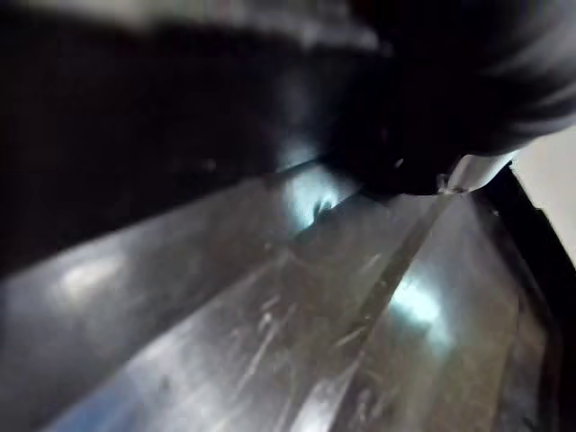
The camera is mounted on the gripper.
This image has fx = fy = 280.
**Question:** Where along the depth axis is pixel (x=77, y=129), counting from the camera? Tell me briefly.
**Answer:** Estimated at 9 cm.

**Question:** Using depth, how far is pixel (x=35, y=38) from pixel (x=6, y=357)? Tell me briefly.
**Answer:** Approximately 10 cm.

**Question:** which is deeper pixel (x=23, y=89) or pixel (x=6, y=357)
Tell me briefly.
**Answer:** That's pixel (x=6, y=357).

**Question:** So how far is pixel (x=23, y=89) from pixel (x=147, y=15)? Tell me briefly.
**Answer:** The distance is about 4 cm.

